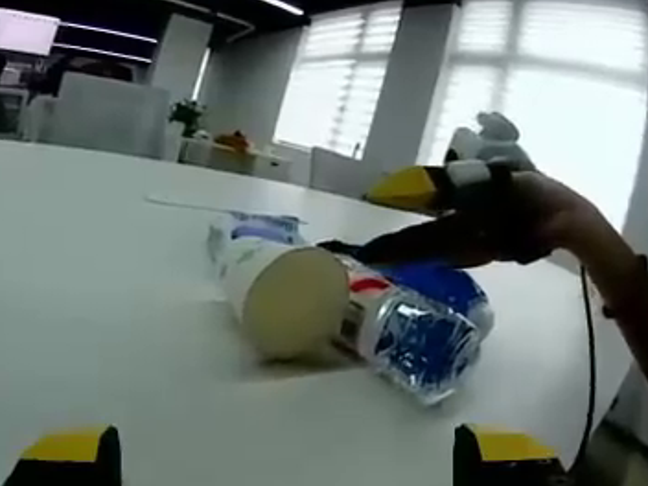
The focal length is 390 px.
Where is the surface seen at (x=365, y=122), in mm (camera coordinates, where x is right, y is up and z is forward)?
(398, 1133, 3548)

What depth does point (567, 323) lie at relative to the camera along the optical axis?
1.768 ft

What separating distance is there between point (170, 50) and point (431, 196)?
623.4cm

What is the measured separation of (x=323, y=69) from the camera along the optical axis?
416.5 centimetres

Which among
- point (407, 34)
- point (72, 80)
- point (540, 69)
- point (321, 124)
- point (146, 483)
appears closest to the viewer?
point (146, 483)

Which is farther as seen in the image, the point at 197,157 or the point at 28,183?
the point at 197,157

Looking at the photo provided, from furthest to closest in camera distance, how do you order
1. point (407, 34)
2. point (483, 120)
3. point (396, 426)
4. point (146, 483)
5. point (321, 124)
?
point (321, 124)
point (407, 34)
point (483, 120)
point (396, 426)
point (146, 483)

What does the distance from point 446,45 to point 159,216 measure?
3.110 metres

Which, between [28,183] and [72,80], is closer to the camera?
[28,183]

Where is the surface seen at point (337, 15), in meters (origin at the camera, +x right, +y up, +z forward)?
(0.201, 2.685, 4.057)

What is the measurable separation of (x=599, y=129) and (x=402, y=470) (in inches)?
99.31

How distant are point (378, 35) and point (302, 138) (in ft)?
4.705

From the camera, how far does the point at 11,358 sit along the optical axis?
148 mm

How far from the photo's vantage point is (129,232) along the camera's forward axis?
39.5 cm

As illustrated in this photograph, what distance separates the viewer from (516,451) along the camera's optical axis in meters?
0.081

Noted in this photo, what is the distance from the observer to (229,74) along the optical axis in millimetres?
5789

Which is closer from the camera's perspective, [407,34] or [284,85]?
[407,34]

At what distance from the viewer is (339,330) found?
0.264 metres

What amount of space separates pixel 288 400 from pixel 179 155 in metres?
3.482

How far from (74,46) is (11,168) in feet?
18.574

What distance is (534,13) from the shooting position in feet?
7.358

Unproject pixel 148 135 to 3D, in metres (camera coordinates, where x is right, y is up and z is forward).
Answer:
(-0.659, 0.411, 1.330)

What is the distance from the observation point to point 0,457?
3.66 inches
